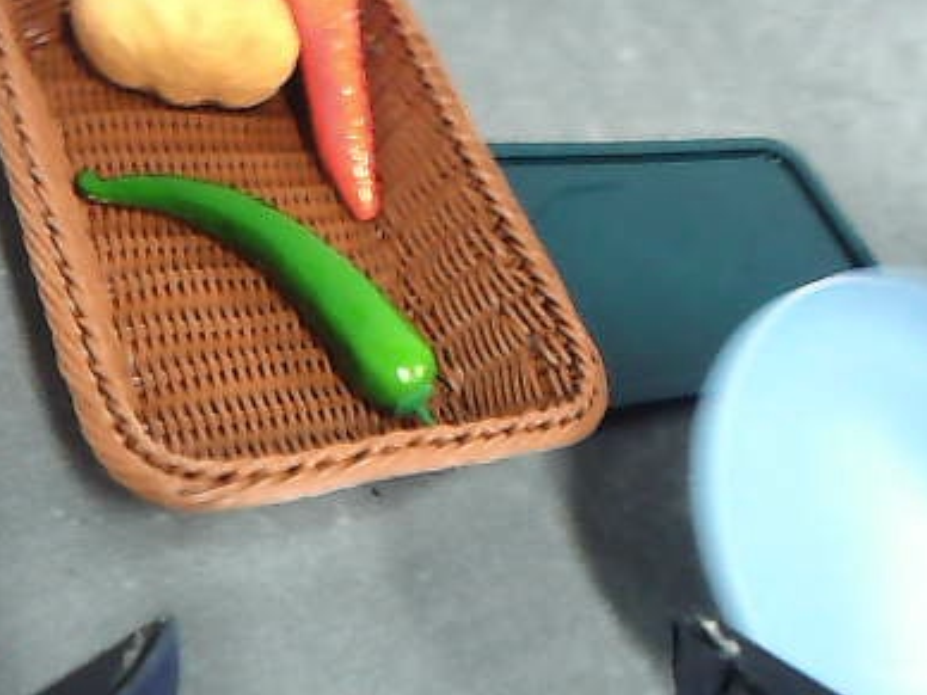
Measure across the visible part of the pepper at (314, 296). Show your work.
Real size ~ 14.0 cm
Edge pixels: (145, 175), (436, 384)
Size in pixels = sqrt((436 - 145)**2 + (384 - 175)**2) = 358 px
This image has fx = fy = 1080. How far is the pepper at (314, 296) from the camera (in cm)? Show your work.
Distance from the camera = focal length * real size / size in pixels = 1080 * 14.0 / 358 = 42.2 cm
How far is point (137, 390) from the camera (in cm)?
38.9
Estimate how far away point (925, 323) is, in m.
0.444
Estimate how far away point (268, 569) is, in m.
0.383
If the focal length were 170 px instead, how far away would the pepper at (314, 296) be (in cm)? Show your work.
Distance from the camera = focal length * real size / size in pixels = 170 * 14.0 / 358 = 6.6 cm
